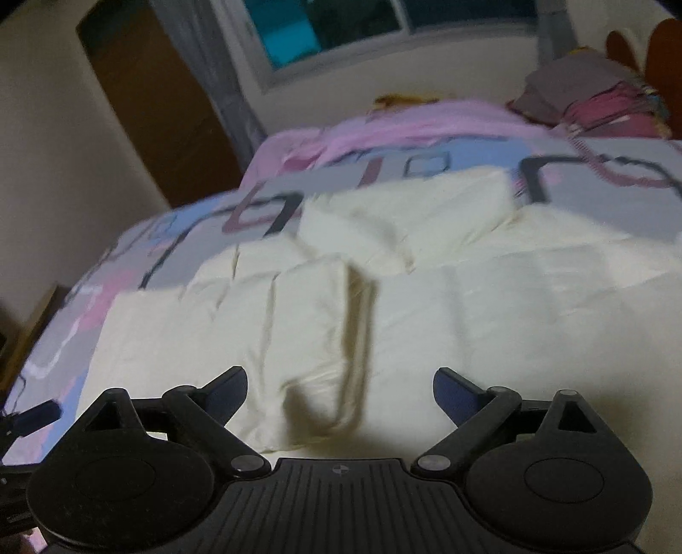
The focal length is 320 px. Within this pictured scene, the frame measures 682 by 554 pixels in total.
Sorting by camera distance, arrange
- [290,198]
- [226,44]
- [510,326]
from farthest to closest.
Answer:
[226,44]
[290,198]
[510,326]

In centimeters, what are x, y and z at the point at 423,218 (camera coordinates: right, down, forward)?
(7.5, -6.9, 27.6)

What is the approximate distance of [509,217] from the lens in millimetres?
234

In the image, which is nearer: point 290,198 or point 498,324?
point 498,324

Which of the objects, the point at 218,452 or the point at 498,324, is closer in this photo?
the point at 218,452

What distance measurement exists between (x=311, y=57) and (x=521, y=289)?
5.938 ft

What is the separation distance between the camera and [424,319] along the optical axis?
21.8cm

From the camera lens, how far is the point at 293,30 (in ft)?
4.35

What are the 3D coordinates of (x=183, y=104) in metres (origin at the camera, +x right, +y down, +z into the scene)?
(-1.036, -1.250, 1.632)

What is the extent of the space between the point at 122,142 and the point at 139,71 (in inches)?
25.60

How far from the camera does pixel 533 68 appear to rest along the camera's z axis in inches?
44.72

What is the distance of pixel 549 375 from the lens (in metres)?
0.15

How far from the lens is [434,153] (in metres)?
0.44

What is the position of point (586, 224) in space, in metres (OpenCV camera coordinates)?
(0.210, -0.060, 0.207)

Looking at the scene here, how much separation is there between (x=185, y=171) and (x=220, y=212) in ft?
6.17

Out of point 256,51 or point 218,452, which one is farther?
point 256,51

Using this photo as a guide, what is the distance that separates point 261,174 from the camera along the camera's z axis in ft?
3.37

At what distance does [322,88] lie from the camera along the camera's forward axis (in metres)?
1.51

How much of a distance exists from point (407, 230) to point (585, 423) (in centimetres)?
23.6

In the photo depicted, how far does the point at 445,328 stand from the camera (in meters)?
0.21

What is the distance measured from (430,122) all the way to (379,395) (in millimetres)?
588

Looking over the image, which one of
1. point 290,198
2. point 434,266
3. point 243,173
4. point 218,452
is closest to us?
point 218,452

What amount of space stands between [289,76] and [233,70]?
337mm
